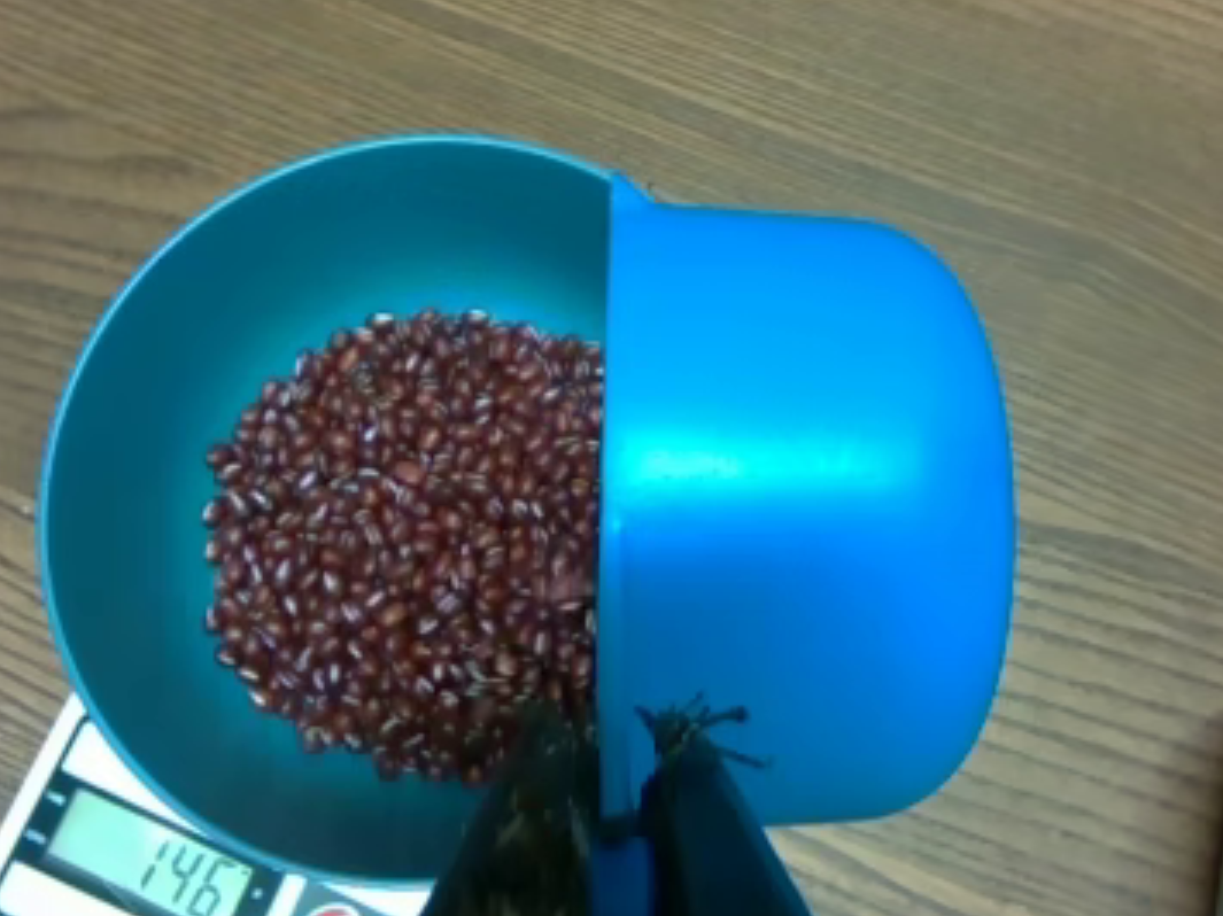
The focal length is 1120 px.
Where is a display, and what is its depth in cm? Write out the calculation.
Position in the image: (115, 845)
Endpoints: (64, 821), (235, 903)
Span in pixels = √((235 − 64)² + (903 − 821)²) = 190 px
Actual span ≈ 5.0 cm
Depth = focal length × actual span / span in pixels = 1120 × 5.0 / 190 = 29.5 cm
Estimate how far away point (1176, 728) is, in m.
0.34
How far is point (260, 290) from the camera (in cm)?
28.4
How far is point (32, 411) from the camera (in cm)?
34.2
